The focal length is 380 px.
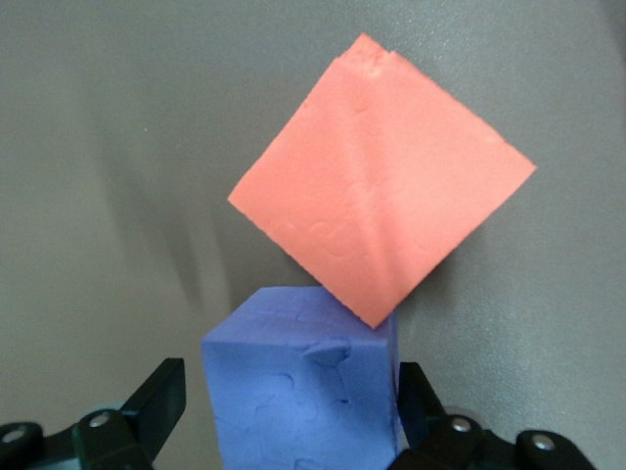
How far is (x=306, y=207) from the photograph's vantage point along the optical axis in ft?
0.357

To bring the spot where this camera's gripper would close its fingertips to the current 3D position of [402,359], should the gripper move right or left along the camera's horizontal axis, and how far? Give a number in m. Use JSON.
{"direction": "right", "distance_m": 0.050}

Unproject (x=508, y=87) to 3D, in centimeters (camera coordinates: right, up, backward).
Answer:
(7.4, 5.8, -14.4)

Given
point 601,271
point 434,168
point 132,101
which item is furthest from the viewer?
point 132,101

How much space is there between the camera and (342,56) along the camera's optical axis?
103 mm

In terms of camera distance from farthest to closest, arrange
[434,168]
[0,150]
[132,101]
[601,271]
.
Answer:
[0,150] > [132,101] > [601,271] > [434,168]

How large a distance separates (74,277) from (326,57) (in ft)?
0.565

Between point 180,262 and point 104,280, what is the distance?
0.048 m

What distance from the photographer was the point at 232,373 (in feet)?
0.404

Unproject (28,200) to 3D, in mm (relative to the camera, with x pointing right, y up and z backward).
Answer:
(-154, 21, -201)

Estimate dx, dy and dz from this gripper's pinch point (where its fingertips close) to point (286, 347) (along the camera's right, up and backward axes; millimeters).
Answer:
(1, 29, 47)

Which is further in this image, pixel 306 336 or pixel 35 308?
pixel 35 308

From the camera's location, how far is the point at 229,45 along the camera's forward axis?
164 millimetres

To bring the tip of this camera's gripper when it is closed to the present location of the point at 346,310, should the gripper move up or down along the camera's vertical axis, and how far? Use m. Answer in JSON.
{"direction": "up", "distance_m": 0.037}

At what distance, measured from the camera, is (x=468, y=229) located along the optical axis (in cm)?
10.1

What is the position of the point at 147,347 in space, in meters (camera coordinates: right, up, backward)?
(-0.090, -0.058, -0.202)

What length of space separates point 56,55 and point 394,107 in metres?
0.177

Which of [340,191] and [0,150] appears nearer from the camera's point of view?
[340,191]

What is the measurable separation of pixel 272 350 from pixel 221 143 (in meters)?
0.100

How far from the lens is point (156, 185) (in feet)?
0.602

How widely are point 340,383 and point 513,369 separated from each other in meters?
0.092

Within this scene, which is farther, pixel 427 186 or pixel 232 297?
pixel 232 297

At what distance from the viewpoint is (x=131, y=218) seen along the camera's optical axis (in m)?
0.190

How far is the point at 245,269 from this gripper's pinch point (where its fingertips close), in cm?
5.6

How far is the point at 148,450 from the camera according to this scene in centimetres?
11.9

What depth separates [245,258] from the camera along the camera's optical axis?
18.0 centimetres

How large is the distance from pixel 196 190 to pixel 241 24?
75 millimetres
